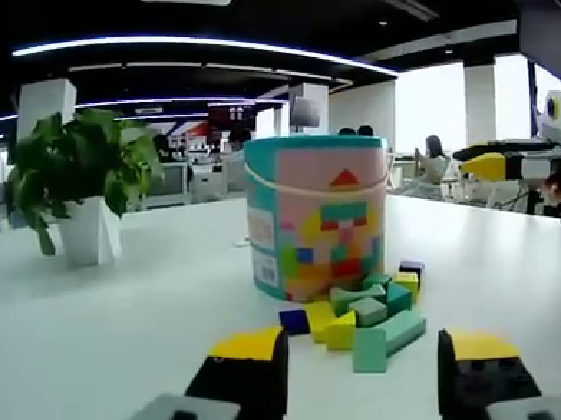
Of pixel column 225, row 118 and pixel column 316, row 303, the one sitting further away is pixel column 225, row 118.
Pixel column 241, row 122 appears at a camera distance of 3.6 m.
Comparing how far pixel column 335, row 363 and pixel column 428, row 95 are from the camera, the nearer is pixel column 335, row 363.
